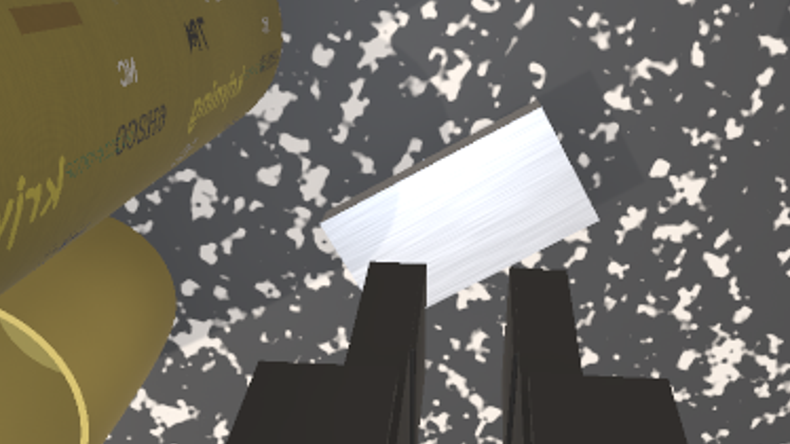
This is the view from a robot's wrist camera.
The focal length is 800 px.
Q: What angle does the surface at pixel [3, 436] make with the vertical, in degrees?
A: 2
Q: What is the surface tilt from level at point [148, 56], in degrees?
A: 90
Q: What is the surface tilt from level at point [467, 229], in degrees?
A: 0
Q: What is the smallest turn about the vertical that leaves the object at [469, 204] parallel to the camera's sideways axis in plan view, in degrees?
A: 30
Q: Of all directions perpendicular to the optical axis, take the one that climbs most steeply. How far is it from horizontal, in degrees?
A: 19
